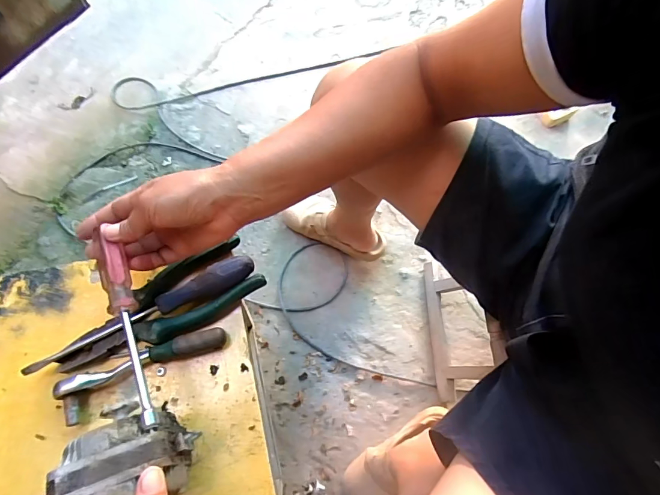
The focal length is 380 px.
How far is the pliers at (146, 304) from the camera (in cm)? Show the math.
Opposite edges: (59, 372), (240, 240)
True size across the line of sight ~ 22.5 cm
Apparent size = sqrt((240 - 59)**2 + (372 - 240)**2) = 224 px
Distance = focal length * true size / apparent size = 380 * 22.5 / 224 = 38.2 cm
